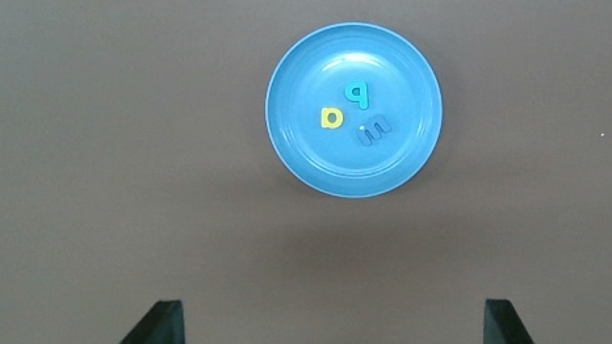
Q: Does the blue plate at <407, 156> measure wider than 18 inches across?
A: No
